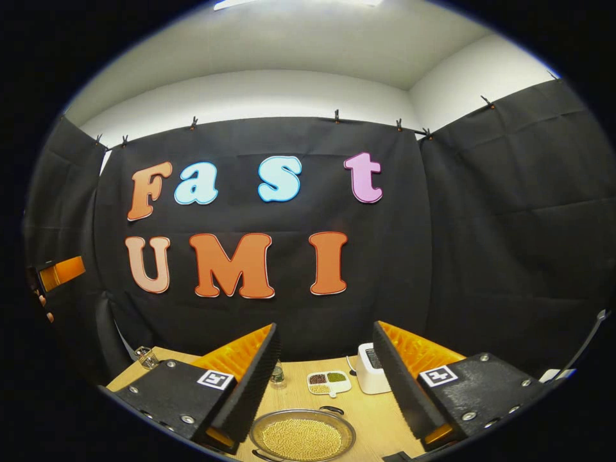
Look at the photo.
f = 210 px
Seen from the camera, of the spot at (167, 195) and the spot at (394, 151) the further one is the spot at (394, 151).
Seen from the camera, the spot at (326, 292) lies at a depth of 83.1 centimetres.
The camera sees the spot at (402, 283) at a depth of 86.8 centimetres.
